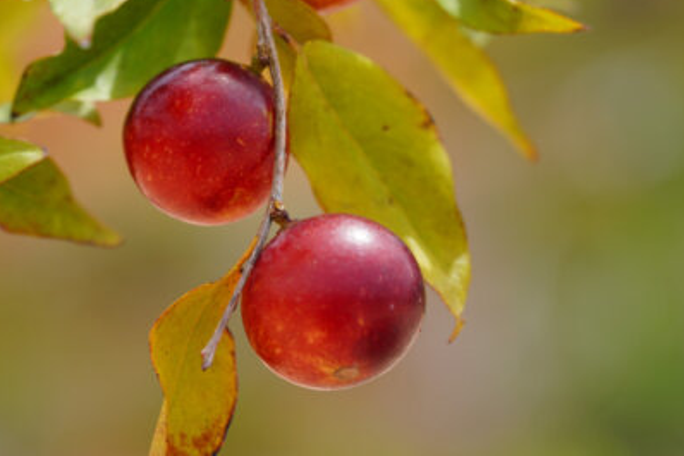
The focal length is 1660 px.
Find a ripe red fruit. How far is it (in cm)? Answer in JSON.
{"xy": [334, 301], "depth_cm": 21.0}
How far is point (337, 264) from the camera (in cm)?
21.1
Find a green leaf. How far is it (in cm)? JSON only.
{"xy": [378, 160], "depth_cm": 23.8}
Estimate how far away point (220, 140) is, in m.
0.221
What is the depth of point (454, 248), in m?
0.233
